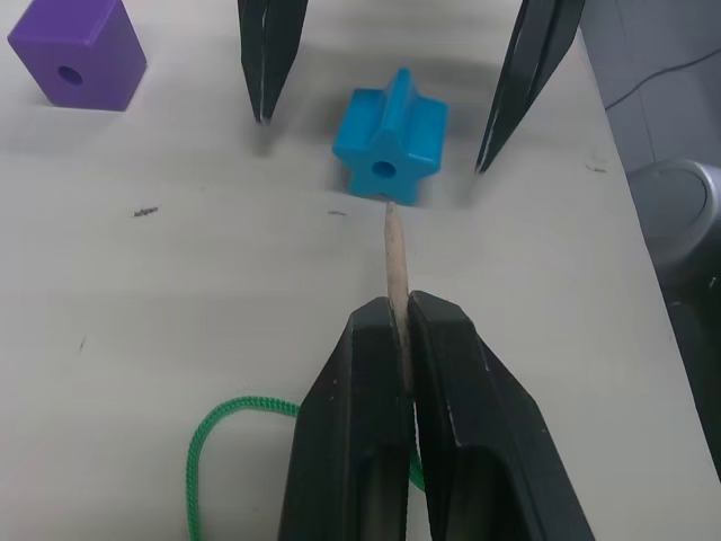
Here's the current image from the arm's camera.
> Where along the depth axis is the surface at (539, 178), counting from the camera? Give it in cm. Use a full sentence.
The camera sees the surface at (539, 178) at a depth of 15.9 centimetres.
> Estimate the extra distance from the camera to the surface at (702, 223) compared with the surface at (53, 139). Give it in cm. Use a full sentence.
The extra depth of the surface at (702, 223) over the surface at (53, 139) is 12.6 centimetres.
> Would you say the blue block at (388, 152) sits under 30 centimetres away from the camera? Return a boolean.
true
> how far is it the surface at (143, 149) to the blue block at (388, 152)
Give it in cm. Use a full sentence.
The direct distance between the surface at (143, 149) and the blue block at (388, 152) works out to 9.0 centimetres.
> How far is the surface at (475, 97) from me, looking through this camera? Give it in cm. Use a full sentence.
Measured from the camera, the surface at (475, 97) is 17.9 centimetres away.
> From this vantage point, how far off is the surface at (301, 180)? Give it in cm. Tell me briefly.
The depth of the surface at (301, 180) is 15.3 centimetres.
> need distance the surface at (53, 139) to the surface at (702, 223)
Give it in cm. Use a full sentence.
The distance separating the surface at (53, 139) and the surface at (702, 223) is roughly 35.7 centimetres.
